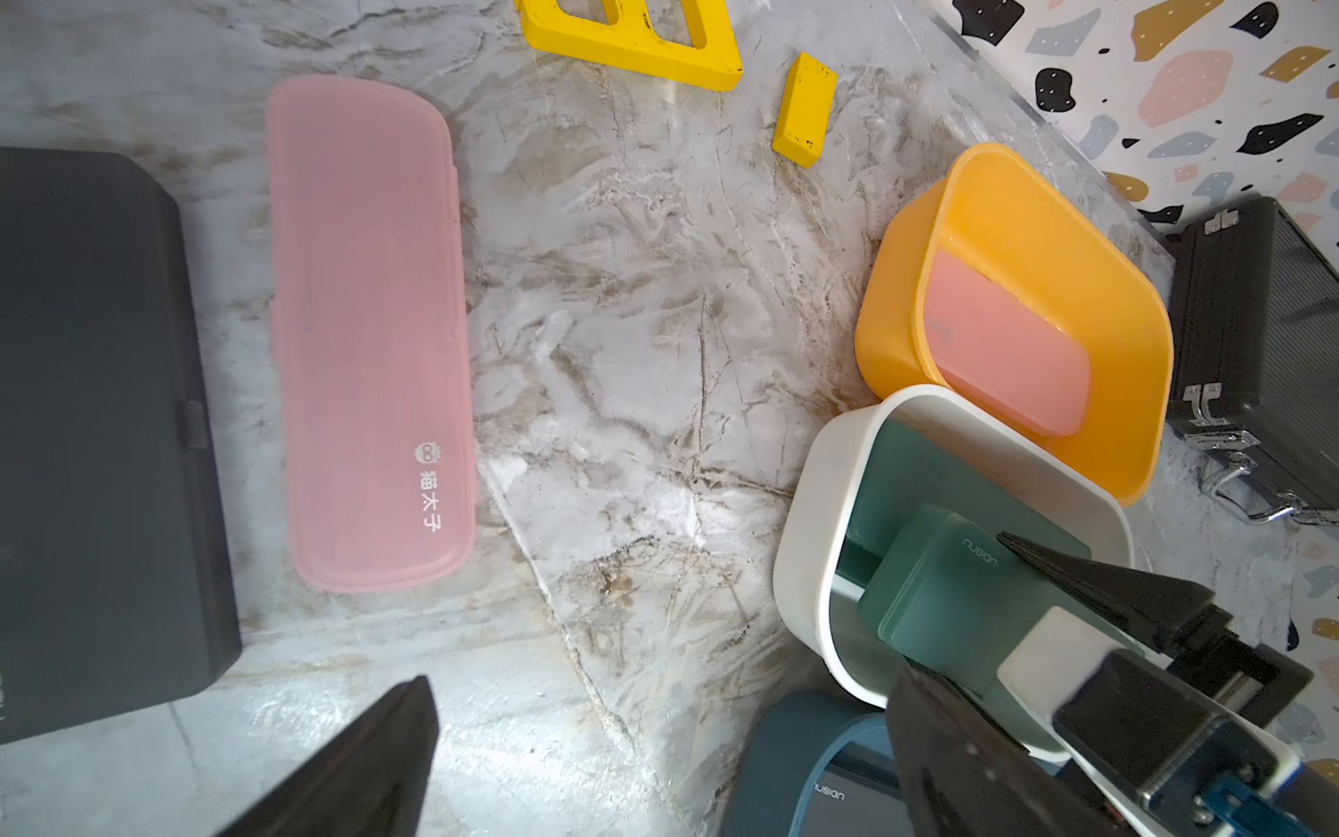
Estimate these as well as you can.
the pink case @ (365, 199) max extent: 21.6 centimetres.
